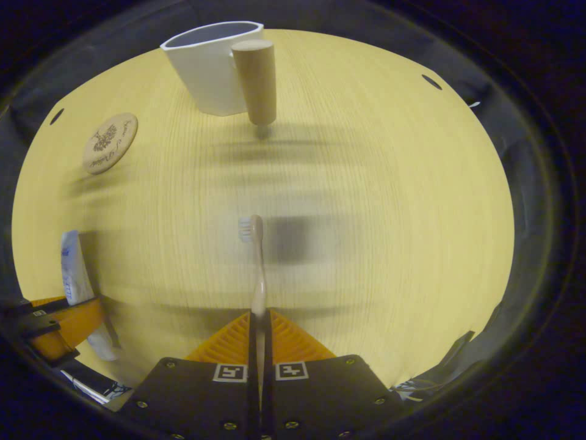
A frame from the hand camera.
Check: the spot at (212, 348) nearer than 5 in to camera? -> yes
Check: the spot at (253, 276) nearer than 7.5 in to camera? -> yes
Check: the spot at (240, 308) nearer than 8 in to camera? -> yes
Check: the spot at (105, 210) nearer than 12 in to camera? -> yes
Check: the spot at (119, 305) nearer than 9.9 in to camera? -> yes
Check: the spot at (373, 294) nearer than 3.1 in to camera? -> no
